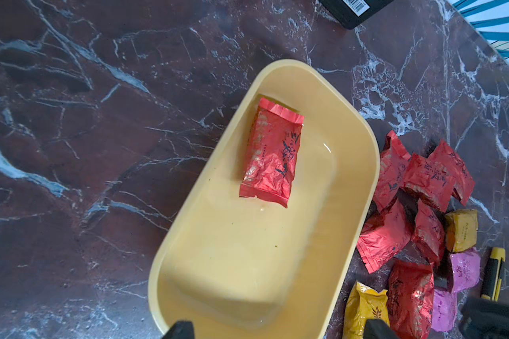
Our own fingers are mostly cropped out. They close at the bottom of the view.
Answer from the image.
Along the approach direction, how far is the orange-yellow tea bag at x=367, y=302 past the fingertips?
167 mm

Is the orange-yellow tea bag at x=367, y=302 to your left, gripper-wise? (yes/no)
No

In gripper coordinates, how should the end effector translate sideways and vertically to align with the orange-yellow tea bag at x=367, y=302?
111 mm right and 186 mm down

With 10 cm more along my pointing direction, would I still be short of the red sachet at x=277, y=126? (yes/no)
Yes

